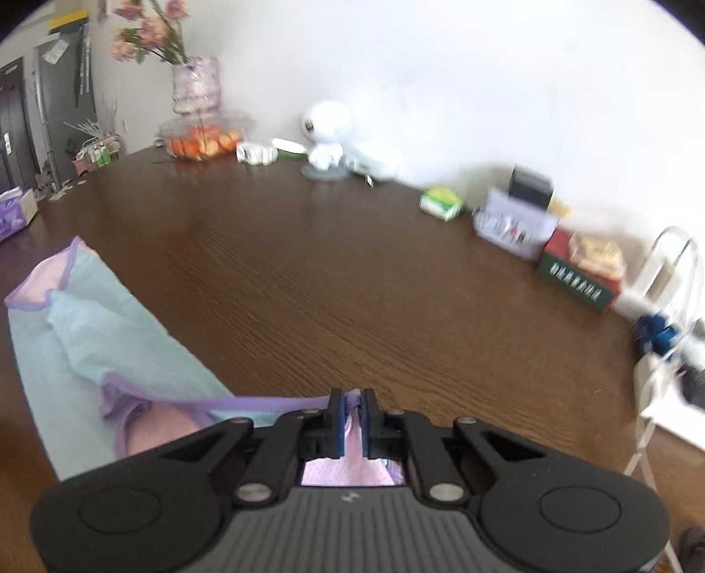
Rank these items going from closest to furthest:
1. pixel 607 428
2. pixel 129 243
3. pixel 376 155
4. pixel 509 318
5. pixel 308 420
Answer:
pixel 308 420 < pixel 607 428 < pixel 509 318 < pixel 129 243 < pixel 376 155

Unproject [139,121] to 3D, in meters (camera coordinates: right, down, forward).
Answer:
(-1.066, -0.994, 1.155)

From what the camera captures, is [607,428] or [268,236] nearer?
[607,428]

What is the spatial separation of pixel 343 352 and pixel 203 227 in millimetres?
265

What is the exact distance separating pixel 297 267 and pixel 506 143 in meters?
0.330

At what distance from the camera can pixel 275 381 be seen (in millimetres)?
226

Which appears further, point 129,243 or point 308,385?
point 129,243

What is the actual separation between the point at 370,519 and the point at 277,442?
0.035 metres

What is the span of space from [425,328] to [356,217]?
7.82 inches

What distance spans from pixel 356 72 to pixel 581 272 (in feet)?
1.524

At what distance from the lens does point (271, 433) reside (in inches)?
3.18

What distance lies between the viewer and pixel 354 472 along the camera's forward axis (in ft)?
0.550

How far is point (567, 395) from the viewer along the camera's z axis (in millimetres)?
225

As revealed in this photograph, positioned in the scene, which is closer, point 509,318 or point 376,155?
point 509,318

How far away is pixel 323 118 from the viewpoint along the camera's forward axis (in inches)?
16.82

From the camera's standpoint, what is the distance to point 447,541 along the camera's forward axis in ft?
0.141

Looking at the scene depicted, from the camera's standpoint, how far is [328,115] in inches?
16.77

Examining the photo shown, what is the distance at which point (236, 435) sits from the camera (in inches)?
3.04

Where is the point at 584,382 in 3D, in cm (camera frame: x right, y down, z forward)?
(20.5, 5.5, 23.4)

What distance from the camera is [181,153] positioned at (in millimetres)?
584

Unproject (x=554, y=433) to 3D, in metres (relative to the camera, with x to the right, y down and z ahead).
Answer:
(0.152, 0.085, 0.201)

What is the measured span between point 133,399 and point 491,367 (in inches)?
10.63

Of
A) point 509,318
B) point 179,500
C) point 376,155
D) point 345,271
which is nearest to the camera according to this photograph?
point 179,500
